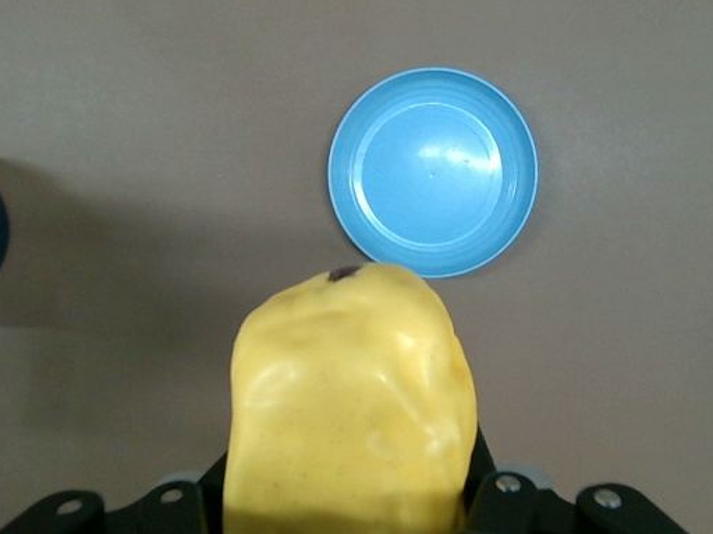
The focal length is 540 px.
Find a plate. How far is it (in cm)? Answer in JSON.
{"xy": [432, 156], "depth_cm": 52.3}
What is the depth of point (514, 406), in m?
0.546
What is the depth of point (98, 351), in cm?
56.0
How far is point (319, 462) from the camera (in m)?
0.103
